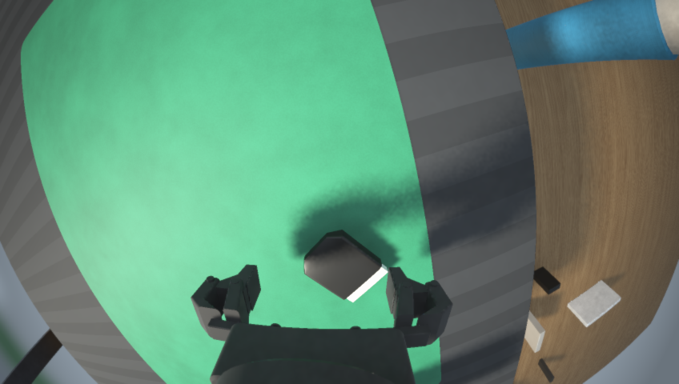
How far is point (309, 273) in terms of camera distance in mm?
161

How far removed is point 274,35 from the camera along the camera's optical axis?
0.13 m

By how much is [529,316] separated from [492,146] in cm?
168.1

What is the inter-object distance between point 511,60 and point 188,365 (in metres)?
0.40

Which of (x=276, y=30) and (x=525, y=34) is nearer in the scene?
(x=276, y=30)

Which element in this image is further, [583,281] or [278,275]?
[583,281]

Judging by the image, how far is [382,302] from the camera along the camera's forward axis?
0.18 metres

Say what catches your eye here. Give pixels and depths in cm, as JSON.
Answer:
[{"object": "plug", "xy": [343, 266], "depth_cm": 16.0}]

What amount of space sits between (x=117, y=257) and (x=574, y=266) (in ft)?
7.19

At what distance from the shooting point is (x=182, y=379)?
23.0cm

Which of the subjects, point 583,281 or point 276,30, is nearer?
point 276,30

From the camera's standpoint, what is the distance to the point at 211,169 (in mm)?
151

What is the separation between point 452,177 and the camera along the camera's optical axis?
0.15m

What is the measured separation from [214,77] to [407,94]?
112mm

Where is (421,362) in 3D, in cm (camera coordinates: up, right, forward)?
(-16.2, 7.8, 20.8)

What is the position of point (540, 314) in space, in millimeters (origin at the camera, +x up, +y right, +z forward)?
(-900, 1468, 1410)

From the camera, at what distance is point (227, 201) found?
158 mm

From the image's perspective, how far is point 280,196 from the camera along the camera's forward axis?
157 millimetres
